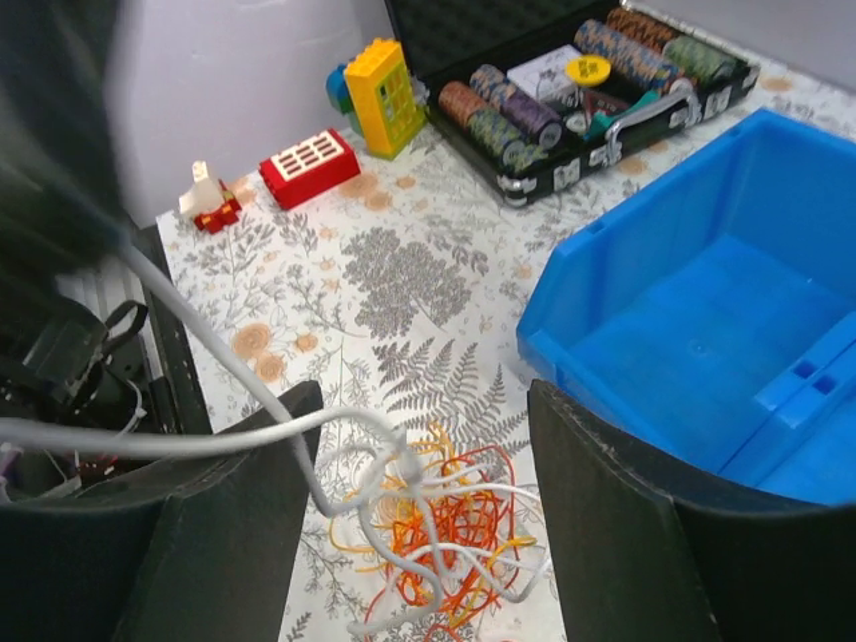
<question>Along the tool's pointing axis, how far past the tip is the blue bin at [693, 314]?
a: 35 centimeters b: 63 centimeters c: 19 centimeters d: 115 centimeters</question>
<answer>c</answer>
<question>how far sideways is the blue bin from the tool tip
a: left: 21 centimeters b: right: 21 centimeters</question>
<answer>b</answer>
